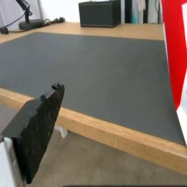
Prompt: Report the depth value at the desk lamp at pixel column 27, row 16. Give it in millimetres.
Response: 891 mm

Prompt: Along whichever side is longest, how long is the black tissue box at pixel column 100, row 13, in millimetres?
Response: 230 mm

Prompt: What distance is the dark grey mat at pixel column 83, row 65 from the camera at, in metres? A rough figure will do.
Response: 0.44 m

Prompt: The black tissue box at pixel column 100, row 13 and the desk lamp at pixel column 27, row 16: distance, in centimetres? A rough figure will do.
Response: 48 cm

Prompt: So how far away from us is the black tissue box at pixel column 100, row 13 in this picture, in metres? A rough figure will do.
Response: 0.76 m

